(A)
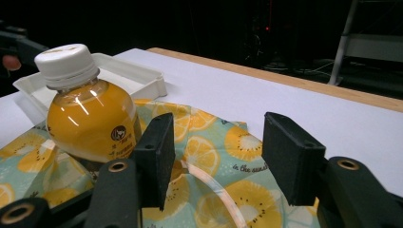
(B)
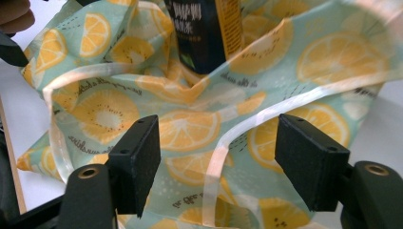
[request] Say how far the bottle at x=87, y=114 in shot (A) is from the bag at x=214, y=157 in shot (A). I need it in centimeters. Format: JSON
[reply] {"result_cm": 9.9}
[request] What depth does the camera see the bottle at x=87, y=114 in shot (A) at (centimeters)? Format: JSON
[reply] {"result_cm": 13.0}
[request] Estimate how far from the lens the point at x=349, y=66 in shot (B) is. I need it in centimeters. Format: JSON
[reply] {"result_cm": 12.4}
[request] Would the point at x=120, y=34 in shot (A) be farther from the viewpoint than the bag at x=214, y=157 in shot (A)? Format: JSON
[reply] {"result": true}
